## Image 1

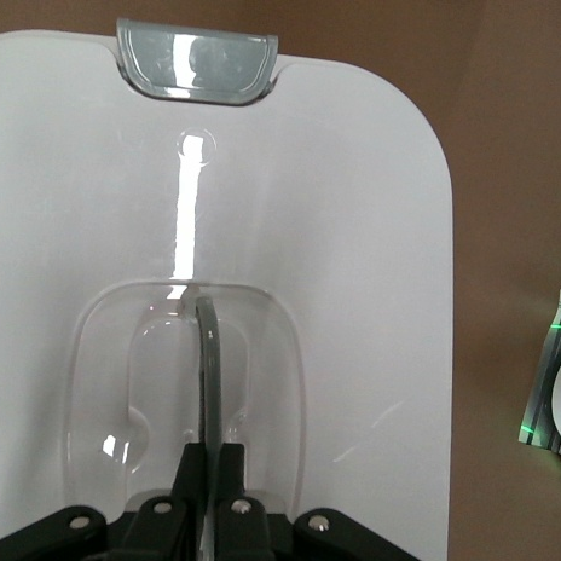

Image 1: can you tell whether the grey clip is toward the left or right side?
Left.
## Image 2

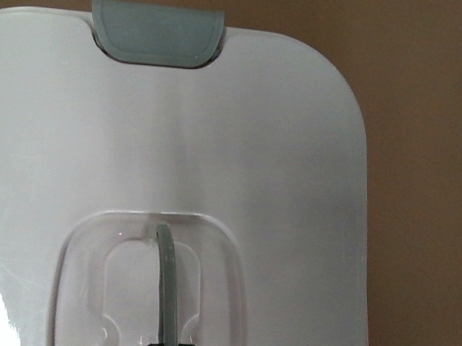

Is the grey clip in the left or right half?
Left.
